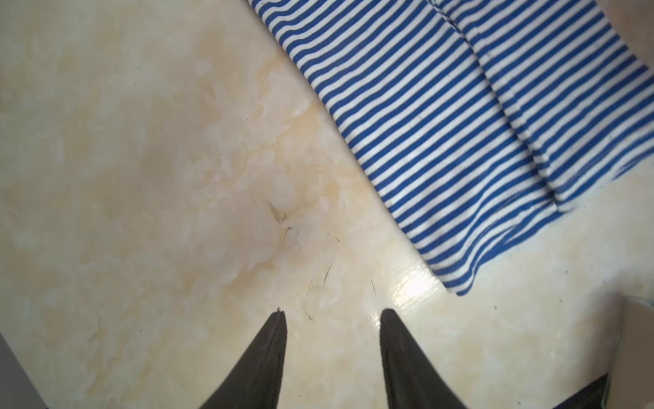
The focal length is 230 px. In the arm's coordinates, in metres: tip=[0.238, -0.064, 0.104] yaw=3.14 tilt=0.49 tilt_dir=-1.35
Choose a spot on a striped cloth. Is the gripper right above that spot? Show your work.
Striped cloth: at (489, 104)
Going straight down, the gripper lands at: (342, 263)
Offset right in the picture ≈ 0.112 m
Offset up in the picture ≈ 0.116 m
Picture right, in the arm's axes = (cos(yaw), sin(yaw)) = (cos(3.14), sin(3.14)) = (-1.000, 0.002)
Picture up, in the arm's axes = (-sin(yaw), cos(yaw)) = (-0.002, -1.000)
Move = offset right × picture right + offset up × picture up = 0.112 × (-1.000, 0.002) + 0.116 × (-0.002, -1.000) = (-0.112, -0.116) m
New position = tip + move = (0.238, -0.064) + (-0.112, -0.116) = (0.126, -0.180) m
Length of the move = √((-0.112)² + (-0.116)²) = 0.161 m
Lined up (within 0.02 m)? 0.161 ≥ 0.02, so no
